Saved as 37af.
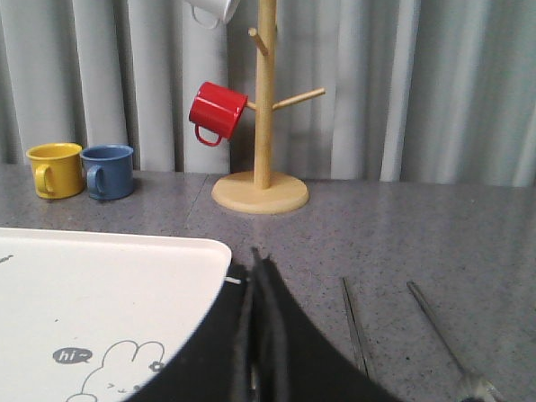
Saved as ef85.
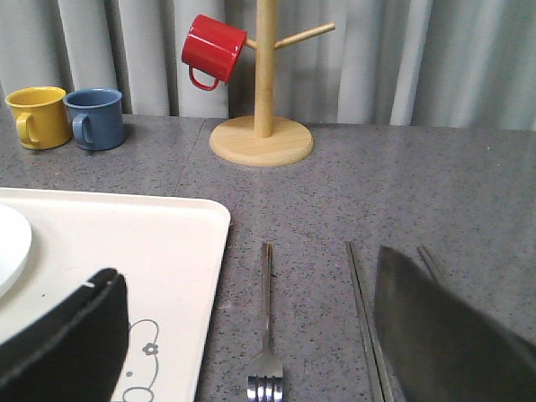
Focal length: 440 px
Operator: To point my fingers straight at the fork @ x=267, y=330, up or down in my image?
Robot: down
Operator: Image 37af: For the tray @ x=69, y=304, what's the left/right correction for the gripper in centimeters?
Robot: left by 17
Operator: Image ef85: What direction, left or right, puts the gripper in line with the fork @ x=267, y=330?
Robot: right
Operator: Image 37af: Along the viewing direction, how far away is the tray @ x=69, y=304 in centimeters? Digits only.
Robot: 42
